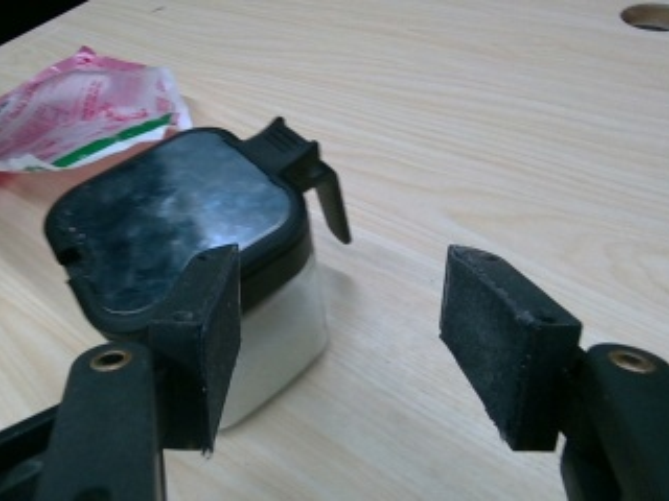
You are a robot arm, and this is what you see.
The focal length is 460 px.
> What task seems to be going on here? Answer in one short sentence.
The gripper seems to be getting ready to grasp or move something on the table.
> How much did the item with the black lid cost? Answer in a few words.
Can't tell from the photo.
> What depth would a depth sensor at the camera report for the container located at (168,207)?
14.3 cm
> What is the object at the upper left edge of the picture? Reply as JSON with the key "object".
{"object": "crumpled pink and white plastic packet"}
